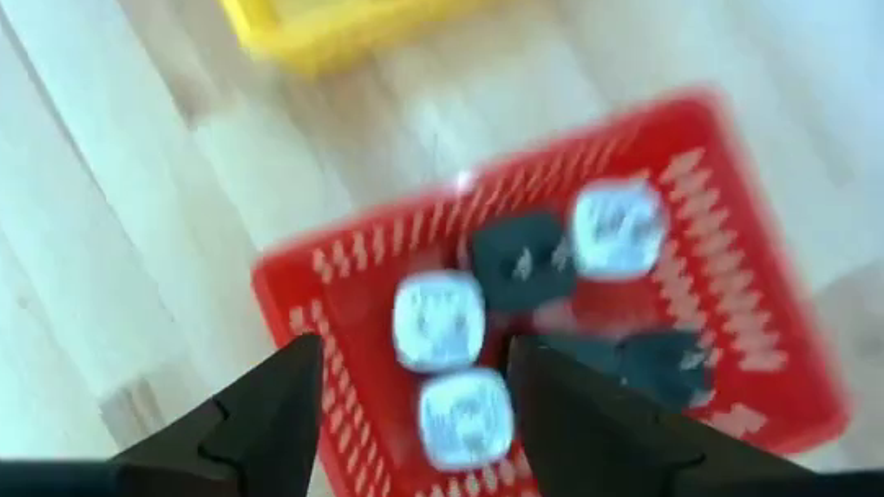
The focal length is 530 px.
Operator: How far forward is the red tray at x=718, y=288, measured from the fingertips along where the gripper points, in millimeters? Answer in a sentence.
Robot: Only counting the approach direction, the red tray at x=718, y=288 is forward of the fingertip plane by 75 millimeters.
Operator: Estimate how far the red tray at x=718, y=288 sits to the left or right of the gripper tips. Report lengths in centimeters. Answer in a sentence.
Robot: Taken left-right from the claw, the red tray at x=718, y=288 is located 11.2 centimeters to the right.
